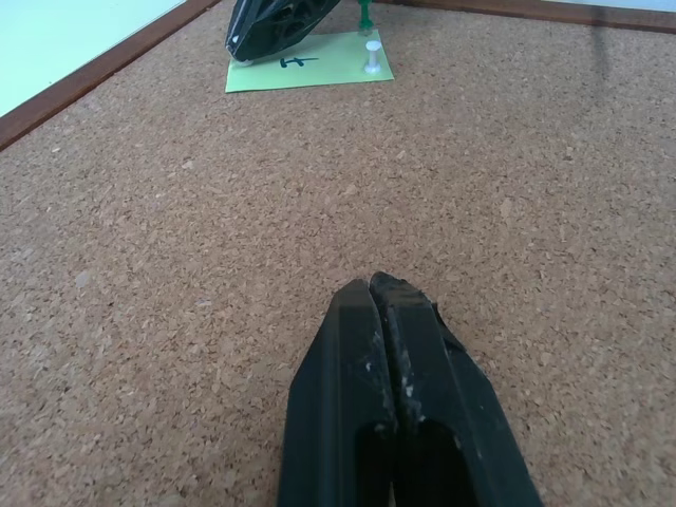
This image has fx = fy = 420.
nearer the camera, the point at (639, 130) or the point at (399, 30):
the point at (639, 130)
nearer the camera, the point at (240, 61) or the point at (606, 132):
the point at (606, 132)
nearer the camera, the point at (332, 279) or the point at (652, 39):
the point at (332, 279)
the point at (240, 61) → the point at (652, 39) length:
196 millimetres
